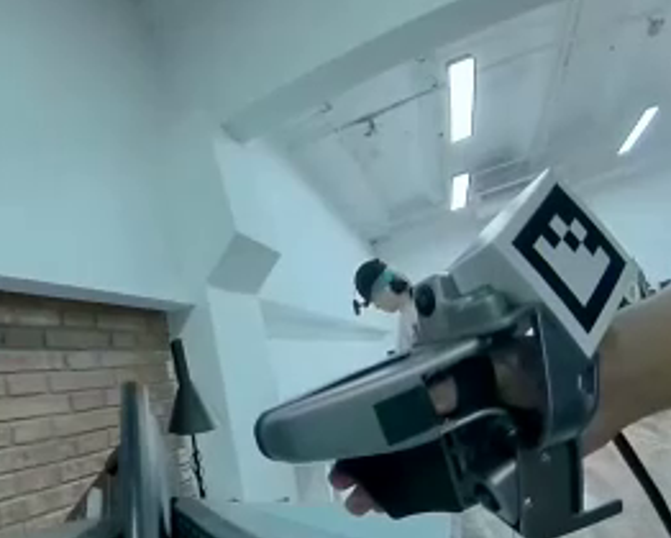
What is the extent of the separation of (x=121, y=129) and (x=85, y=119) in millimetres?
171

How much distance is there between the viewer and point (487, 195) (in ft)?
20.441

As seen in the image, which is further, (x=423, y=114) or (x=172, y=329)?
(x=423, y=114)

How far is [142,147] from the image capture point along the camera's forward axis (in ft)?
4.068

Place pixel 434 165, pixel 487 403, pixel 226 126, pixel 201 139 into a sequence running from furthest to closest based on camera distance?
1. pixel 434 165
2. pixel 226 126
3. pixel 201 139
4. pixel 487 403

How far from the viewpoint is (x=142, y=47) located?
59.84 inches

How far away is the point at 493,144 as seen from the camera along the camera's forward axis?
503.6cm

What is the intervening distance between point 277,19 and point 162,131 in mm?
654

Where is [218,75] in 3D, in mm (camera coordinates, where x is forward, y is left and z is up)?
(1494, 416, 808)

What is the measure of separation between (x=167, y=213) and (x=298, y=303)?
50.11 inches

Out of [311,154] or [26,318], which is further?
[311,154]

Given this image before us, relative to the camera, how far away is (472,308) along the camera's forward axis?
0.628 ft

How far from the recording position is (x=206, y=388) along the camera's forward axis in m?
1.181

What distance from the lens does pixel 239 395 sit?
1.242m

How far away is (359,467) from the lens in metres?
0.188

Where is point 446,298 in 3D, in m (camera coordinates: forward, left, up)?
(0.214, -0.057, -0.014)

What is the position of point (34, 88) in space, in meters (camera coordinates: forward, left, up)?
(0.796, 0.755, 0.543)

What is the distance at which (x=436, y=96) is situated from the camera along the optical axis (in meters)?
3.762

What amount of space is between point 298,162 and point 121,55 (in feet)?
8.623

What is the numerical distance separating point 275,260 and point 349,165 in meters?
2.962

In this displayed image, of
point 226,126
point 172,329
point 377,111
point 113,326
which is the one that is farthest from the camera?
point 377,111

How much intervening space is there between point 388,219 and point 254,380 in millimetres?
5002

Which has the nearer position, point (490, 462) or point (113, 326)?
point (490, 462)
